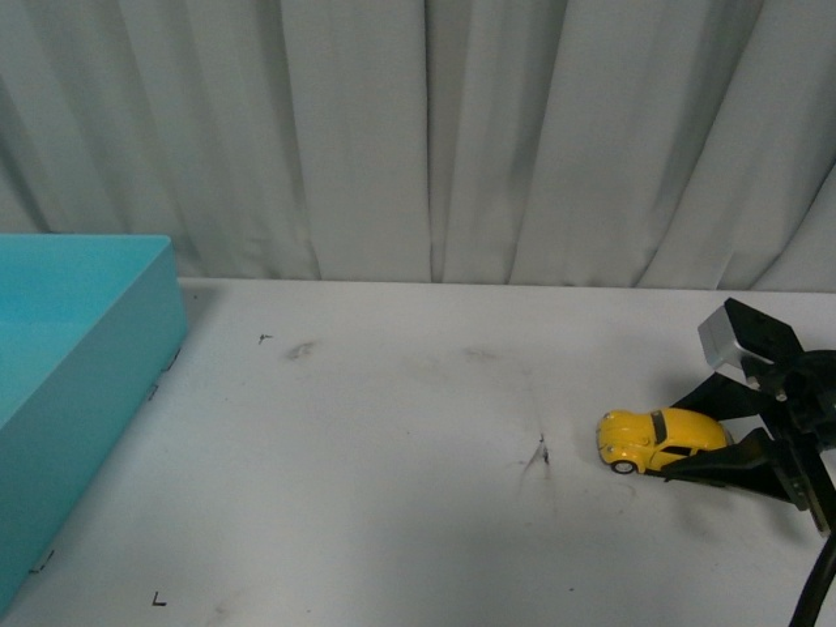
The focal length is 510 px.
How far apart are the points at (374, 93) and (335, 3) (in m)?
0.072
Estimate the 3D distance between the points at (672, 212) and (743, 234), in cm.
7.5
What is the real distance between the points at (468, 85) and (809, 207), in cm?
36.4
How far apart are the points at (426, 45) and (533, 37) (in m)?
0.090
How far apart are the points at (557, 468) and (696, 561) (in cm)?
10.4
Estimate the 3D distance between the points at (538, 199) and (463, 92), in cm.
12.4
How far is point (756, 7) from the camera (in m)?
0.402
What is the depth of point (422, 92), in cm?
45.7
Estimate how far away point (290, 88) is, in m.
0.449
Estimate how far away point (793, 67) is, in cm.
40.4
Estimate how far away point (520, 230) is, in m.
0.536
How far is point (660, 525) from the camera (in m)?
0.355
